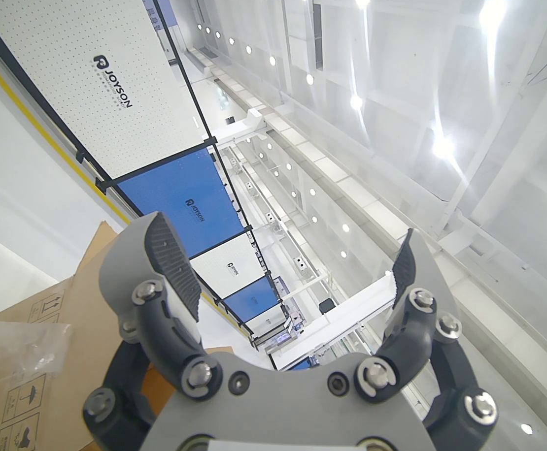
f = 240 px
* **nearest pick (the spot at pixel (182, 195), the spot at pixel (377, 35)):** the spot at pixel (182, 195)
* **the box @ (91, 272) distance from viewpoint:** 0.33 m
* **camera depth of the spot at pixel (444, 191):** 5.94 m
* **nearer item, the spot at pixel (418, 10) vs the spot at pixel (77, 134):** the spot at pixel (77, 134)
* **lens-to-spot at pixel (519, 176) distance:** 4.05 m
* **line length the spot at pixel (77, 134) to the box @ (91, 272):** 2.29 m
